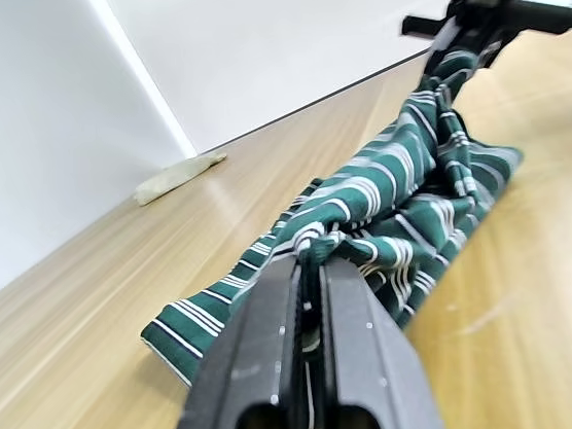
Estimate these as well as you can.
[request] Depth of the striped cloth at (403, 195) from the viewer?
A. 44 mm B. 140 mm C. 78 mm
[reply] B
[request] I'd like to know which is nearer the camera: the surface at (435, 213) or the surface at (319, 57).
A. the surface at (435, 213) B. the surface at (319, 57)
[reply] A
[request] Which is more close to camera, the surface at (263, 88) or the surface at (46, 106)?
A. the surface at (263, 88) B. the surface at (46, 106)
[reply] B
[request] please estimate depth for the surface at (252, 99)
A. 473 mm B. 898 mm C. 1705 mm
[reply] B
